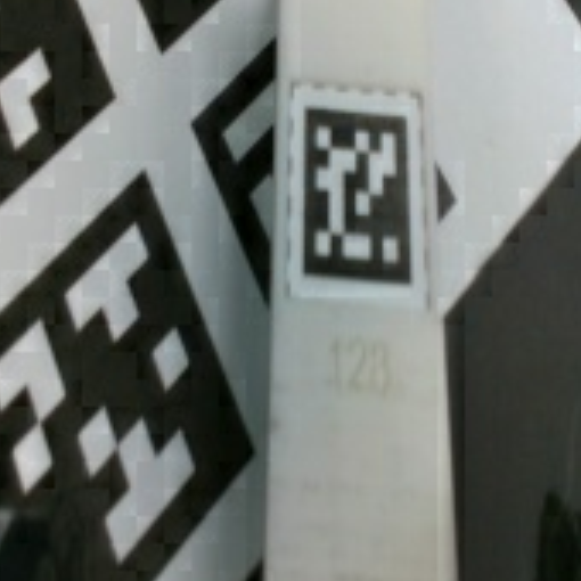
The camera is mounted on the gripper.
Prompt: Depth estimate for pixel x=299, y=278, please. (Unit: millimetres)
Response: 96 millimetres

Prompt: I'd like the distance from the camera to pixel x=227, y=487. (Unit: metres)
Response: 0.117 metres

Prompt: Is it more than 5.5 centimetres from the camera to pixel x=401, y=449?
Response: yes

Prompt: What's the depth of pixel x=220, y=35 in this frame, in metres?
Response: 0.142 metres

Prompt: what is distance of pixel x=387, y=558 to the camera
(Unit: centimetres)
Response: 8.6 centimetres

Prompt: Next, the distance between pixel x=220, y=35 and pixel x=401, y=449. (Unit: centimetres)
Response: 8.2 centimetres

